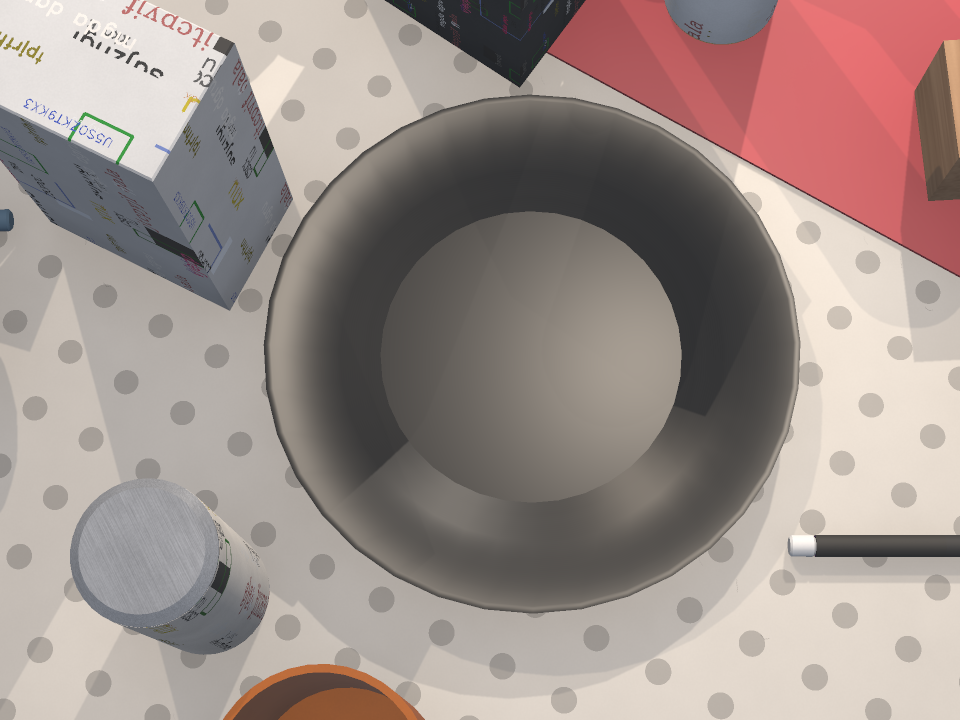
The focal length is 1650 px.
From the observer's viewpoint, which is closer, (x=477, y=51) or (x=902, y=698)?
(x=902, y=698)

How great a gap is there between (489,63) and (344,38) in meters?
0.07

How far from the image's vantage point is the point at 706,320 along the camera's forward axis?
0.73 m

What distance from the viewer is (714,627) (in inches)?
27.66

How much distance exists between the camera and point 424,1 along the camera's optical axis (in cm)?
74.5

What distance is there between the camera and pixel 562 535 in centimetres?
70.4

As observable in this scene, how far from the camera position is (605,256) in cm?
74.1

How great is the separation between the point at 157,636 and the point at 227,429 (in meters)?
0.14

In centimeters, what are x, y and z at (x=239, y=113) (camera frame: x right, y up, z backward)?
(-9.3, 9.5, -63.4)

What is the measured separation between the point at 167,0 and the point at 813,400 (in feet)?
1.16

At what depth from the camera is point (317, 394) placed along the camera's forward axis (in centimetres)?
71.7

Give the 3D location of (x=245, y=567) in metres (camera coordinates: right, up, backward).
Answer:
(-0.092, -0.081, -0.643)

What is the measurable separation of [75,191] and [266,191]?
0.281 ft

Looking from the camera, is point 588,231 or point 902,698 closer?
point 902,698

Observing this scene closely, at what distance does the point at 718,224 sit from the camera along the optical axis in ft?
2.40

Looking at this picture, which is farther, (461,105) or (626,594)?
(461,105)

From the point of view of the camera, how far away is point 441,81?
0.77 m

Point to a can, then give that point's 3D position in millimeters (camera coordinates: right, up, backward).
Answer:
(168, 568), at (-109, -73, -579)
